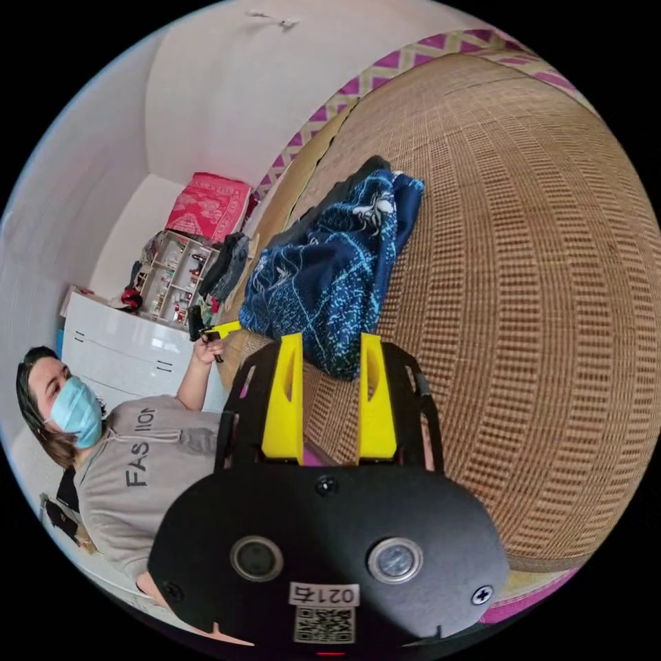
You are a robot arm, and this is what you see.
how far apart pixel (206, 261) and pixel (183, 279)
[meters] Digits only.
0.43
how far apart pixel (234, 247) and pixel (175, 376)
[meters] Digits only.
1.96
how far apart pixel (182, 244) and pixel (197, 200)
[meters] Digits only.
0.67
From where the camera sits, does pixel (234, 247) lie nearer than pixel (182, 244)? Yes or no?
Yes.
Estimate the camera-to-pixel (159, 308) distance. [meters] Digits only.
2.05
